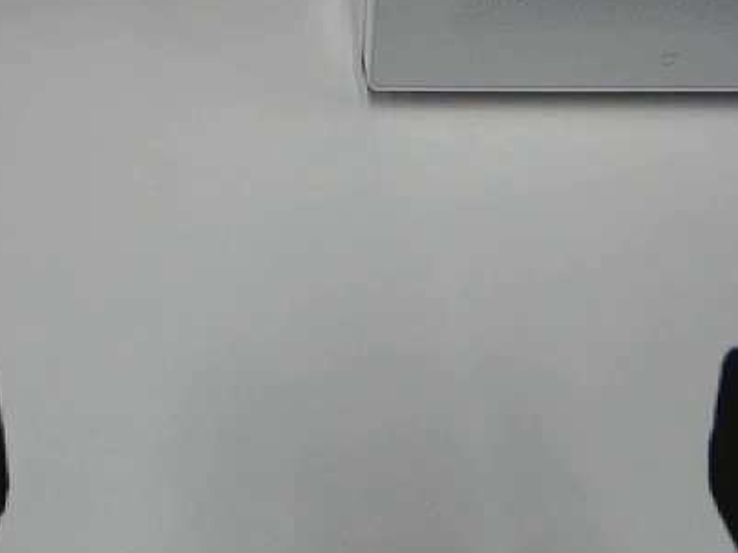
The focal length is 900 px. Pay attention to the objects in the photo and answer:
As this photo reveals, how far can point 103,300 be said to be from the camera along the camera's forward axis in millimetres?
438

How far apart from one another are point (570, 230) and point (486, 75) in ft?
0.345

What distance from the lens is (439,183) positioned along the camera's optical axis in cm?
48.5

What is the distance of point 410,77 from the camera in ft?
1.644

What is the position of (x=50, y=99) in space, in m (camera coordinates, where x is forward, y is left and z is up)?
(0.523, 0.187, 0.104)

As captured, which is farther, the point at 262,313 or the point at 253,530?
the point at 262,313

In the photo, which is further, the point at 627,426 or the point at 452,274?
the point at 452,274

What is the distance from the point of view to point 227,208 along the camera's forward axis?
0.475 meters

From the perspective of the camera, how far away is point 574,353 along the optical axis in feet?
1.384

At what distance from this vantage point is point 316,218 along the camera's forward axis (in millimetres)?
471

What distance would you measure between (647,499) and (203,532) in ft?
0.590

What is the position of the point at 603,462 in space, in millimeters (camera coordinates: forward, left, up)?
(392, -99, -78)

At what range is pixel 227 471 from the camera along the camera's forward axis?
38.7 cm

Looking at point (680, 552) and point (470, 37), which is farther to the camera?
point (470, 37)

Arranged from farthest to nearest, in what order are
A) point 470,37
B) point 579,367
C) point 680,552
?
point 470,37 > point 579,367 > point 680,552

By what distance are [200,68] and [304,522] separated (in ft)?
0.959

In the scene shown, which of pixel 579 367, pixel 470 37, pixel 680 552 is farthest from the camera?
pixel 470 37

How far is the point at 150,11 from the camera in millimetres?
576

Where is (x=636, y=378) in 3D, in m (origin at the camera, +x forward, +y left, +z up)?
(0.415, -0.121, -0.045)

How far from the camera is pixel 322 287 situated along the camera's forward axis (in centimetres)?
44.5

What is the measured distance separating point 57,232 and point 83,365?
8.4 centimetres

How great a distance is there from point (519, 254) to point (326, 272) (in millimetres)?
98

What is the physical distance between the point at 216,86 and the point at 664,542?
13.46 inches
